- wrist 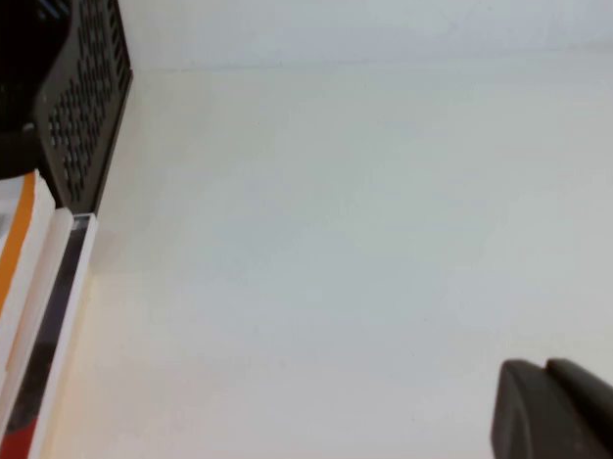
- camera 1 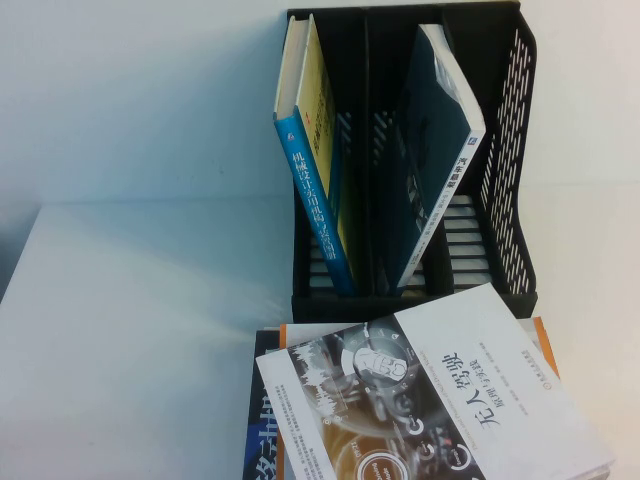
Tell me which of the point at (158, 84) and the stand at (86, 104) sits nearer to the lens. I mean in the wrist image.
the stand at (86, 104)

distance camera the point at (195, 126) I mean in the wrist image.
about 18.5 in

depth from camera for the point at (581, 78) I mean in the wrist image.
about 21.4 in

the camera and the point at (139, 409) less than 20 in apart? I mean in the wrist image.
yes

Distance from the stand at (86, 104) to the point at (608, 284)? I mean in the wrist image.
about 13.4 in

